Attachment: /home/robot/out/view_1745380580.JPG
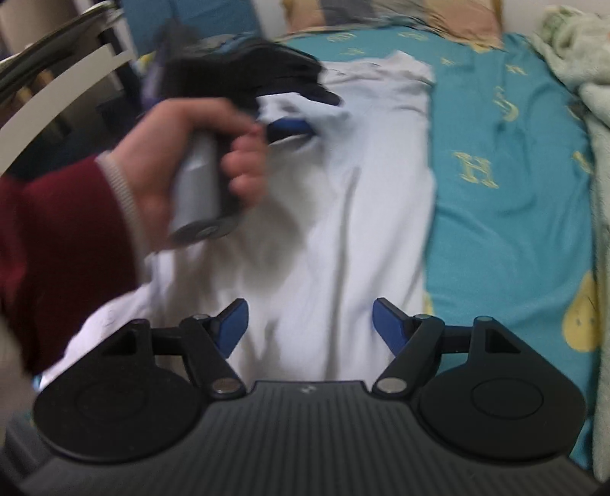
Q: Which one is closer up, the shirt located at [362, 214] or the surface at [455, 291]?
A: The surface at [455, 291]
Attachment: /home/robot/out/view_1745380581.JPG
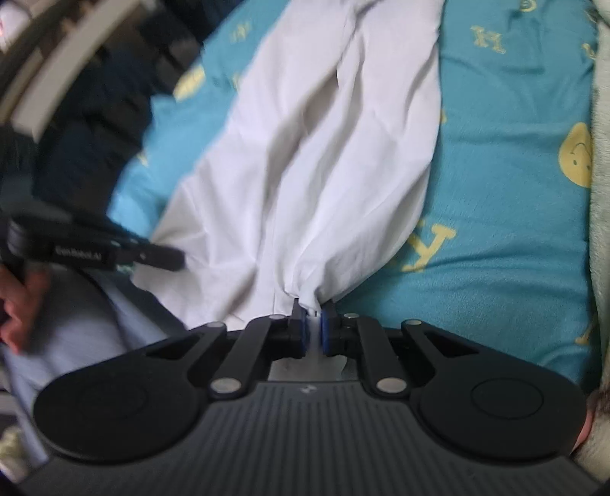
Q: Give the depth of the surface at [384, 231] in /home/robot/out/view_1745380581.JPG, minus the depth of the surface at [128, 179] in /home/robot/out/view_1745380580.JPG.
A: 0.039 meters
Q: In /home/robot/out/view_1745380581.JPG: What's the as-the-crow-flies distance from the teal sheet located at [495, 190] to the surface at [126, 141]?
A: Roughly 1.345 meters
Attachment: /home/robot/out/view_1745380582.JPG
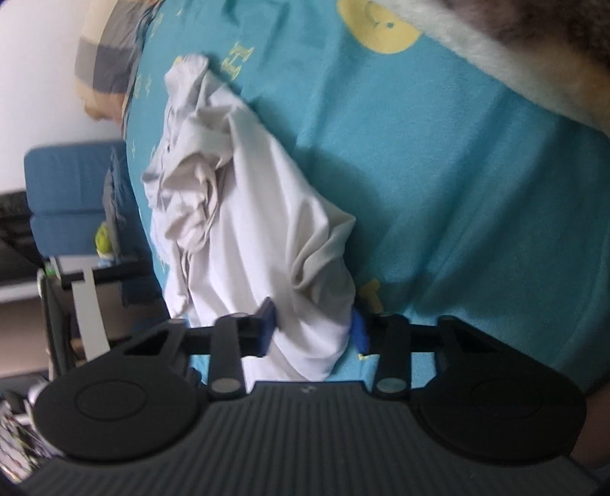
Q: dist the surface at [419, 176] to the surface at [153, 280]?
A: Roughly 1.435 meters
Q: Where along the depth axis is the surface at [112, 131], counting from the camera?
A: Roughly 1.061 meters
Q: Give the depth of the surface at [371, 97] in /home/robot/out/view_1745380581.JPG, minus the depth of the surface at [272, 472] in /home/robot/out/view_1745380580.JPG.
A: 0.200 meters
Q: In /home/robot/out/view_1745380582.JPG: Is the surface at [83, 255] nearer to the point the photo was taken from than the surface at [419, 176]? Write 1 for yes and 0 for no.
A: 0
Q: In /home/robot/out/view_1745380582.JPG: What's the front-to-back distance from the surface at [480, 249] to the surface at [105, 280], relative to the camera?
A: Roughly 0.677 meters
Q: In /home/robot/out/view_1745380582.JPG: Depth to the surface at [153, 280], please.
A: Roughly 1.270 meters
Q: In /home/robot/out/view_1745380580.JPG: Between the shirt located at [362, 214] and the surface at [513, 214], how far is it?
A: Roughly 0.149 meters
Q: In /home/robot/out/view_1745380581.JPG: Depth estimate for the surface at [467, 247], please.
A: Roughly 0.184 meters
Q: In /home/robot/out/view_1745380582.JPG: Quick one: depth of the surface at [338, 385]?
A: Roughly 0.057 meters
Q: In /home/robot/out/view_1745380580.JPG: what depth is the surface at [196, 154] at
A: Roughly 0.159 meters
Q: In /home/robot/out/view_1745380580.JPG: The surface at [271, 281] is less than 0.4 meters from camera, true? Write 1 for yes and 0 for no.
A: 1
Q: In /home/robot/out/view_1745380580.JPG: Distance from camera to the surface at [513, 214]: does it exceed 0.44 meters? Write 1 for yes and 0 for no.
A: 0
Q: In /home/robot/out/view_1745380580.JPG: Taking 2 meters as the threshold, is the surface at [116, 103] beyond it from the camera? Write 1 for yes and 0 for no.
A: 0
